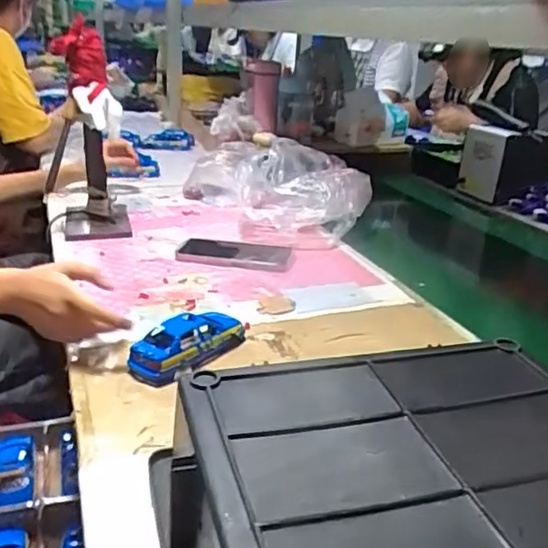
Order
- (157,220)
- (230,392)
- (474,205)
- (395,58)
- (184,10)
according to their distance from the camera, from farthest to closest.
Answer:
(395,58)
(184,10)
(474,205)
(157,220)
(230,392)

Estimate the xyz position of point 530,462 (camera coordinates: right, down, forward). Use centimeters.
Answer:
(15.1, 11.1, 34.5)

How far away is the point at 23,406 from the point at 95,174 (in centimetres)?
44.4

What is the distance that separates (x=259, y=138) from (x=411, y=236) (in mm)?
474

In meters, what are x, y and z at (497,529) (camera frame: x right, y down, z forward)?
(0.114, 0.130, 0.298)

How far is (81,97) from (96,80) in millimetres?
37

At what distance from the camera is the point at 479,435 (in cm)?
36.5

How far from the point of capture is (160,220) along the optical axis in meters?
1.047

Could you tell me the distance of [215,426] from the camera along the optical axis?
353 millimetres

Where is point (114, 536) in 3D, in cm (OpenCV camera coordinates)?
(-10.9, 17.9, 40.0)

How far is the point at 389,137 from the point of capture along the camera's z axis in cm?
153.1

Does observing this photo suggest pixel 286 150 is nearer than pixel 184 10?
Yes

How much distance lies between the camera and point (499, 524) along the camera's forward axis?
30.1 centimetres

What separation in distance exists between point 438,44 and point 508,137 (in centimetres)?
87.9

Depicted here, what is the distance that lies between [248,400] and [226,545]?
11.4 centimetres

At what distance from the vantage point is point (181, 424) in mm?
407

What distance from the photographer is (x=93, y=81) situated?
0.876 m

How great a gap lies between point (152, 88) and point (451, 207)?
1.560 m

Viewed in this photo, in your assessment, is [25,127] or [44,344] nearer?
[44,344]

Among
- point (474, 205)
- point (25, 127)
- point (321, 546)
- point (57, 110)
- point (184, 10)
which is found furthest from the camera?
point (184, 10)

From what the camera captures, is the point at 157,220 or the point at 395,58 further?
the point at 395,58

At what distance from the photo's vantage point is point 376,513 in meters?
0.302

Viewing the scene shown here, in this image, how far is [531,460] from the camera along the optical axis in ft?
1.136
